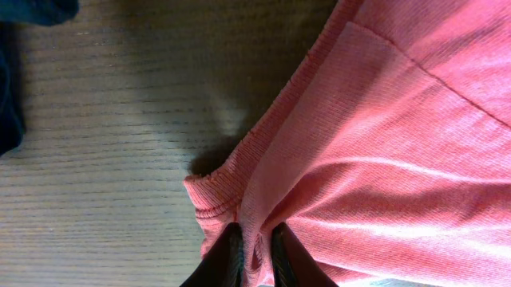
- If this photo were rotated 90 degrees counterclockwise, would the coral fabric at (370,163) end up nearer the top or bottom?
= top
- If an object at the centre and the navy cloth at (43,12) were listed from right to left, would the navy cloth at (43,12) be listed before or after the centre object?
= after
